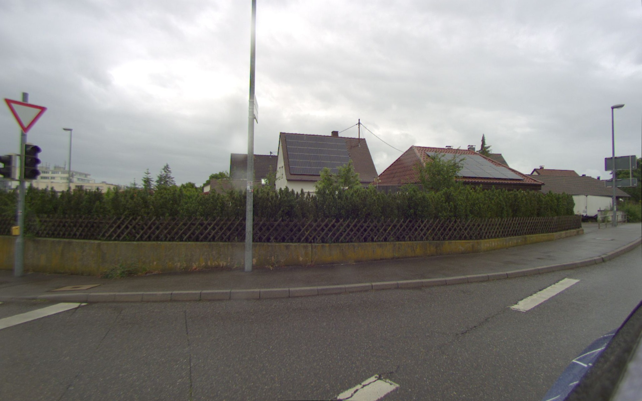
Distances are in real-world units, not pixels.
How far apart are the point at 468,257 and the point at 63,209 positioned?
10586 millimetres

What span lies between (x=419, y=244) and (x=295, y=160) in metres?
23.7

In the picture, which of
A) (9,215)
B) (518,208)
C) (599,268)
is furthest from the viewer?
(518,208)

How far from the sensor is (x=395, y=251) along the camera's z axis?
8.41m

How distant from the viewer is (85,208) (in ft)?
27.2

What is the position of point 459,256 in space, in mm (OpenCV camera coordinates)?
(3744, 1523, 8727)

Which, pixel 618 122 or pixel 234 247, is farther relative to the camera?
pixel 618 122

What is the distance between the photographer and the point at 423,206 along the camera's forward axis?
8.71 meters

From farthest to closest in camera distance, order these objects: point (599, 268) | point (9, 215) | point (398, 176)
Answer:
point (398, 176)
point (9, 215)
point (599, 268)

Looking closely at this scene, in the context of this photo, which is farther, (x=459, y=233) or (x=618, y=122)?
(x=618, y=122)

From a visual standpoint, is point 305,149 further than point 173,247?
Yes

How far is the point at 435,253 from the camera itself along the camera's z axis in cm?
877

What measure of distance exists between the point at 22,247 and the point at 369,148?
3031cm

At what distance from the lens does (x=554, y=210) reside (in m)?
13.2

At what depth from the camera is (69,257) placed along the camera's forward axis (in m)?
8.02

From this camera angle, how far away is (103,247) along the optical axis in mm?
7762

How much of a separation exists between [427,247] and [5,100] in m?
10.5

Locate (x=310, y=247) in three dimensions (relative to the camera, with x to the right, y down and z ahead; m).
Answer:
(-0.15, 1.14, 7.74)

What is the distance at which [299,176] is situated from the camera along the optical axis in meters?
30.2

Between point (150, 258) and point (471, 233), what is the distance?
855 cm

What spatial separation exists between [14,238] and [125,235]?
3215 mm

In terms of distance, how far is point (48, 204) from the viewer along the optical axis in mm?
8791

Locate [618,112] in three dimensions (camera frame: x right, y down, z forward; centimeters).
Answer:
(2042, -548, 2247)
